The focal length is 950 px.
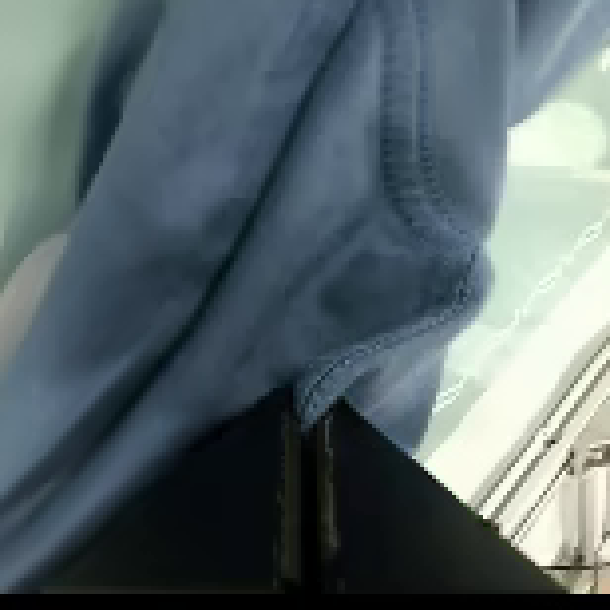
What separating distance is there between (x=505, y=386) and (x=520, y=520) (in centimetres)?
8.1

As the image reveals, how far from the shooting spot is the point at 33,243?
180 millimetres

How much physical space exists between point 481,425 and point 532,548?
10.9cm

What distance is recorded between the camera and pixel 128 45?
18.1 cm

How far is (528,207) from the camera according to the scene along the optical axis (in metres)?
0.329

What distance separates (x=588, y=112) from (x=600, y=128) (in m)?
0.015

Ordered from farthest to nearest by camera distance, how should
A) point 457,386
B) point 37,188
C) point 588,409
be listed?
point 588,409 > point 457,386 > point 37,188

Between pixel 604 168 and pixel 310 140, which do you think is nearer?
pixel 310 140

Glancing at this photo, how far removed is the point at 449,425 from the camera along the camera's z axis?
33.3 cm

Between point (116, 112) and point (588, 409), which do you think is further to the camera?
point (588, 409)

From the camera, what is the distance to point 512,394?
1.198ft

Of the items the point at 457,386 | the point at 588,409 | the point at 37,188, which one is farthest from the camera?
the point at 588,409

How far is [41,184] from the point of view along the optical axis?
177mm

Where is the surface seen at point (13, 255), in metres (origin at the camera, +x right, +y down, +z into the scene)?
(-0.054, -0.009, 0.177)

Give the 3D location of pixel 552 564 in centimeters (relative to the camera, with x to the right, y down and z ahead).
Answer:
(11.9, 12.5, 45.8)

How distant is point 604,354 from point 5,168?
1.039ft

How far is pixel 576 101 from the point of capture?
1.093 feet

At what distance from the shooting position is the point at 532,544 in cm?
42.9

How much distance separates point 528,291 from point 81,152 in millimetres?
210

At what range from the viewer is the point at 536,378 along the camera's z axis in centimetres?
37.8

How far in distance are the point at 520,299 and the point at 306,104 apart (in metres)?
0.175

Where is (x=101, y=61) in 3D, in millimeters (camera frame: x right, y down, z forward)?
(-38, -46, 178)

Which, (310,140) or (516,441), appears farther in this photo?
(516,441)
